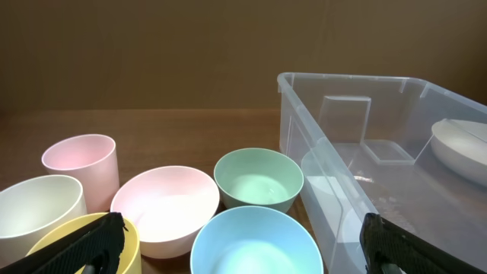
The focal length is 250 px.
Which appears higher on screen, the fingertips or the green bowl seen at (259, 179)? The green bowl seen at (259, 179)
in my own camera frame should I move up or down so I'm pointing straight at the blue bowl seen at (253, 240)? Down
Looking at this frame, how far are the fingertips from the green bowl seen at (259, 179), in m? 0.290 m
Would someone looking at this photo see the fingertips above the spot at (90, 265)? Yes
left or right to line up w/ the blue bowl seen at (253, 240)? Right
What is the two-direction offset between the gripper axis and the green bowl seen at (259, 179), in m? 0.024 m right and 0.154 m down
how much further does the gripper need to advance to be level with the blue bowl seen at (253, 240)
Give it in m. 0.128 m
